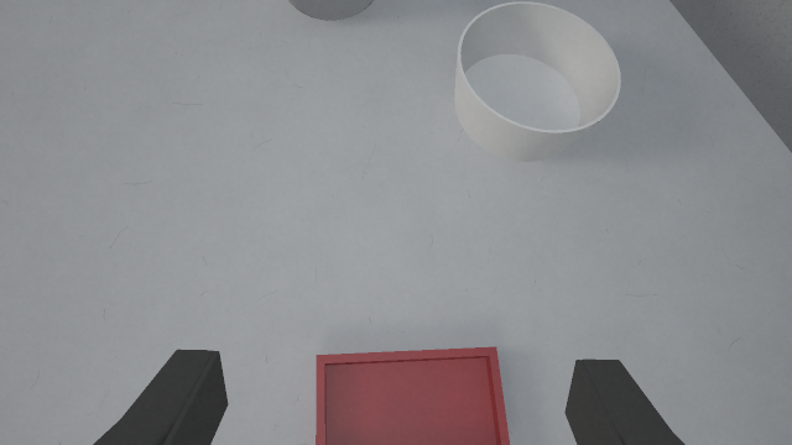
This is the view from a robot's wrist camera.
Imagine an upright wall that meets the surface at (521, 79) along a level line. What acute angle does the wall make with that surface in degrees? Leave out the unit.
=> 90
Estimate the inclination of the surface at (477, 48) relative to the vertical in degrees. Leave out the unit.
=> 9
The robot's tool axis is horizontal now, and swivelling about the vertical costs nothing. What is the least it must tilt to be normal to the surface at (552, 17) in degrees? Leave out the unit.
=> 8
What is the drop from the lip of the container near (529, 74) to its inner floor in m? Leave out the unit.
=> 0.038
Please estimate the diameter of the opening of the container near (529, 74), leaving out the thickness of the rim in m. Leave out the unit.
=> 0.095
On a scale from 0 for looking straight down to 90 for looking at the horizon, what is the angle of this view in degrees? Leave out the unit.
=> 24
